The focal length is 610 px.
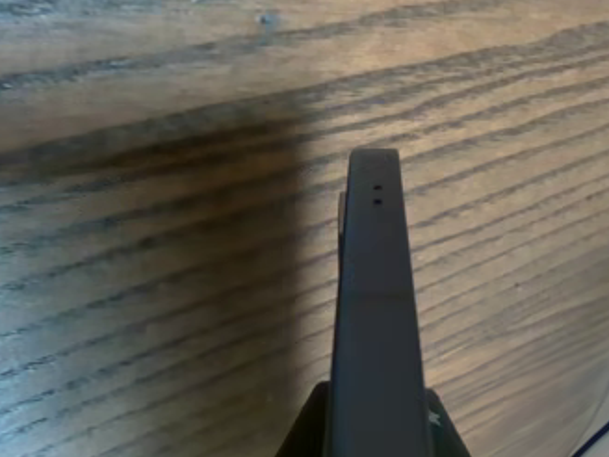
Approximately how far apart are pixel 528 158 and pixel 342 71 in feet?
0.241

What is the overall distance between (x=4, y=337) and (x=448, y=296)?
111mm

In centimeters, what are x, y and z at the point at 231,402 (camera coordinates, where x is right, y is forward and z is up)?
(-1.6, 14.1, -3.9)

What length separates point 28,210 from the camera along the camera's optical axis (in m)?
0.096

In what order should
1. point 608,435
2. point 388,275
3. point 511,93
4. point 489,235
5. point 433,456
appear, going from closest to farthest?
point 433,456 → point 388,275 → point 511,93 → point 489,235 → point 608,435

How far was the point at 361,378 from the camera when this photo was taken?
7.6 centimetres

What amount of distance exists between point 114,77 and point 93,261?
3.1cm

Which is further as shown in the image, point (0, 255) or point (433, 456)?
point (0, 255)

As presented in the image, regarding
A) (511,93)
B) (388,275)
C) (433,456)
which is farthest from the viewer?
(511,93)

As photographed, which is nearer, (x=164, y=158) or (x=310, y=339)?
(x=164, y=158)

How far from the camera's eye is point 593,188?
0.624 feet

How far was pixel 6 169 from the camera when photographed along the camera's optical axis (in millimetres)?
91

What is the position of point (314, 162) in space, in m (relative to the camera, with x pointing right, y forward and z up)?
(0.002, 0.121, 0.013)

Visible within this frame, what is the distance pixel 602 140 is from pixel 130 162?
0.146 meters

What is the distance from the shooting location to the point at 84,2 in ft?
0.281

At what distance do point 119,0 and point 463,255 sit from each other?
112mm

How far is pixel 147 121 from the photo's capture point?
0.324ft

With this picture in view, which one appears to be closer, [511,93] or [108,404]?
[108,404]

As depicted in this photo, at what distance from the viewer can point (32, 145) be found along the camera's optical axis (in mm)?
91

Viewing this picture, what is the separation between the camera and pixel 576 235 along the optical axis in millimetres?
199

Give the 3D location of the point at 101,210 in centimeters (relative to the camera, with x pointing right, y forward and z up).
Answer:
(-3.2, 10.2, 0.3)

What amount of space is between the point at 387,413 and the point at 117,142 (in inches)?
2.30

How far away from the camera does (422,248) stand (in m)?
0.153
